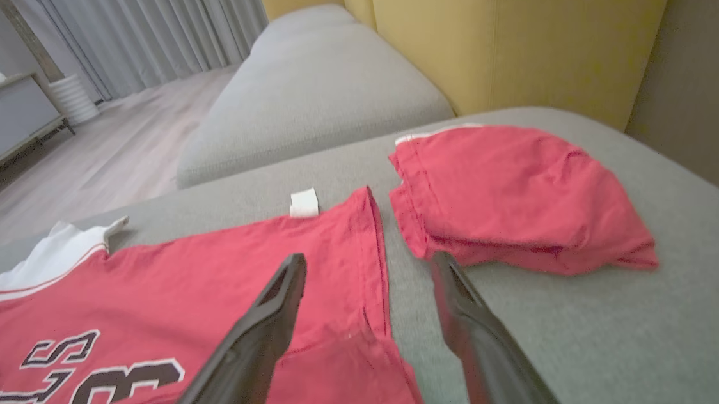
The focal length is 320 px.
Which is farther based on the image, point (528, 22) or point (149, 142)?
point (149, 142)

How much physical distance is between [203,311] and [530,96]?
0.564 metres

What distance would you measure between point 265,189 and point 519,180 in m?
0.260

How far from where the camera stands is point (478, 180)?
24.1cm

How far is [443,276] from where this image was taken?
93mm

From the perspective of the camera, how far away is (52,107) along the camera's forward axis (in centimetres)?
236.4

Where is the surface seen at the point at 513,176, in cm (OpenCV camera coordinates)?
(12.0, -2.0, 24.6)

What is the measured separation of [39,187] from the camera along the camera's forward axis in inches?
68.27

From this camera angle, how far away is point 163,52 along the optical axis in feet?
10.639

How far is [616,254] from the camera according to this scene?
18.7 centimetres

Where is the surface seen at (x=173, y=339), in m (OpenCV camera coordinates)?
(-0.127, 0.094, 0.207)

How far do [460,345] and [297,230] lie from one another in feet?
0.701

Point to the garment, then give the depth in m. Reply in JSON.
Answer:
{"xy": [209, 282], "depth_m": 0.244}

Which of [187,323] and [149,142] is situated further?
[149,142]

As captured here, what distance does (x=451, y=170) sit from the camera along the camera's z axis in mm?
255

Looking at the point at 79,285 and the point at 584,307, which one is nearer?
the point at 584,307

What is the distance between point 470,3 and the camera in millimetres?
515

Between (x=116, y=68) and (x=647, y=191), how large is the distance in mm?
4209
